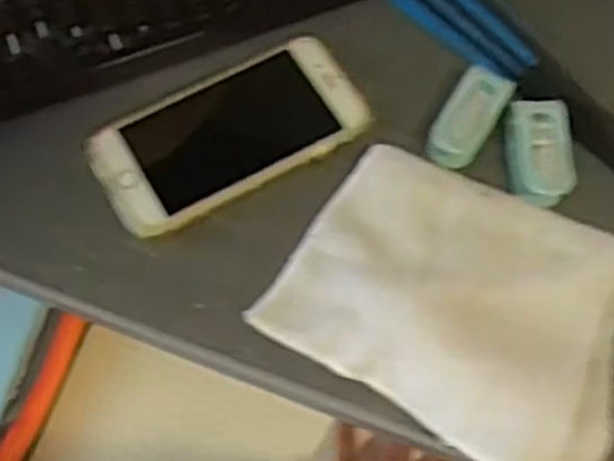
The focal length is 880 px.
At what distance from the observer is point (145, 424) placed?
0.546m

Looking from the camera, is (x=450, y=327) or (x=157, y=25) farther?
(x=157, y=25)

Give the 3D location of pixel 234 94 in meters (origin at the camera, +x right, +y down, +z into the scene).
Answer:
(-0.039, -0.073, 0.468)

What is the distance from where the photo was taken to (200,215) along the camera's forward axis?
0.438 m

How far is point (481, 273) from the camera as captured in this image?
16.47 inches

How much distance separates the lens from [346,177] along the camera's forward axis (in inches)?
17.77

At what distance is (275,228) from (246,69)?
0.310 feet

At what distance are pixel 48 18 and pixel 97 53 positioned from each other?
0.121 feet

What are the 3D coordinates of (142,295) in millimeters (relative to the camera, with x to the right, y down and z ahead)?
(-80, 32, 425)

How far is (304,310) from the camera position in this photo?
0.419 meters

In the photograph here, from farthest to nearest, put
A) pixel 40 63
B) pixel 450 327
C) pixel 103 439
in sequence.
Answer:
pixel 103 439 > pixel 40 63 > pixel 450 327

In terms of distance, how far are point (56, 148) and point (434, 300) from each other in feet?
0.675

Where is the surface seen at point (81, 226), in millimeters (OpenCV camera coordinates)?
(-113, -2, 434)

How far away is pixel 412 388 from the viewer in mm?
397

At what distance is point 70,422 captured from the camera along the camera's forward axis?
0.541 m

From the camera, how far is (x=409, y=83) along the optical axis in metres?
0.476

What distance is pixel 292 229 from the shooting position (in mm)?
440

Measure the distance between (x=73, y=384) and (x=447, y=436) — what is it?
0.863 feet

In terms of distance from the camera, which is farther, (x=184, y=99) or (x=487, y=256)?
(x=184, y=99)

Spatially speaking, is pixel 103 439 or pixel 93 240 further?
pixel 103 439

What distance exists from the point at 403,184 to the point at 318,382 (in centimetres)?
10.8

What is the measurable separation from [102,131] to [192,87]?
54 mm

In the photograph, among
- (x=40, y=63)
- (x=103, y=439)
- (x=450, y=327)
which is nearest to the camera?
(x=450, y=327)
